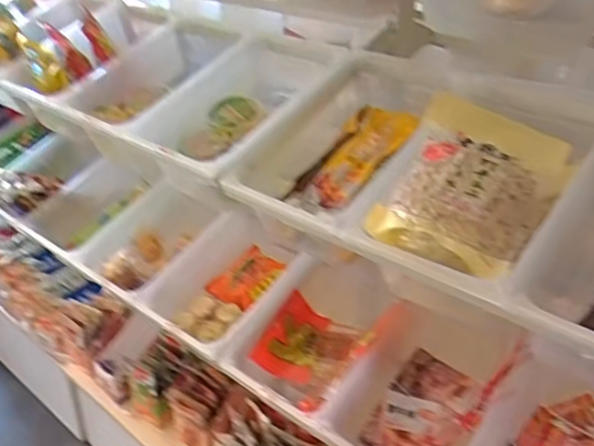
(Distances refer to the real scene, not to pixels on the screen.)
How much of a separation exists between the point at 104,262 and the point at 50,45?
1.374ft

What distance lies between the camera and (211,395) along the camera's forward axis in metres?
1.06

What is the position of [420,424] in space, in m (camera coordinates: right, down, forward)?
(0.180, 0.294, 0.880)

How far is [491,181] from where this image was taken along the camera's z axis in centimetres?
66.9

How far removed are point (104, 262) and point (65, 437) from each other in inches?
24.47

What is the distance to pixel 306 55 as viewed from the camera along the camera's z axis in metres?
1.03

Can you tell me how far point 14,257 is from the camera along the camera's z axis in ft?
5.08

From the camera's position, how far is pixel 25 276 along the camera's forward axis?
148.6 centimetres

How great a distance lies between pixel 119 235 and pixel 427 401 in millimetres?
679

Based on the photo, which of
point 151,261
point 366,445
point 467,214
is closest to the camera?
point 467,214

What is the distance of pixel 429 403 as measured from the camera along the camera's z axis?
894 millimetres

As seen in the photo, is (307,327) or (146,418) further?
(146,418)

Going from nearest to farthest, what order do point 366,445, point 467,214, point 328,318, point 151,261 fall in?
1. point 467,214
2. point 366,445
3. point 328,318
4. point 151,261

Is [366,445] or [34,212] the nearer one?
[366,445]

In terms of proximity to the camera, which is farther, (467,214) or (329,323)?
(329,323)

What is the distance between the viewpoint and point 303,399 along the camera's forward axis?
98.6 cm

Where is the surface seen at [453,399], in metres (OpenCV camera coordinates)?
(0.232, 0.263, 0.897)

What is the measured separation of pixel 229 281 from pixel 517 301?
62.3cm

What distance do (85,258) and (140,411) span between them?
1.075 ft

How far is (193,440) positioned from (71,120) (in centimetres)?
60.6

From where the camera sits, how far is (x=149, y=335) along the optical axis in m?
1.22

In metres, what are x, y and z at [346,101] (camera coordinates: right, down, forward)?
(0.078, -0.190, 0.938)

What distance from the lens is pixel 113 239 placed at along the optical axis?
3.864 feet
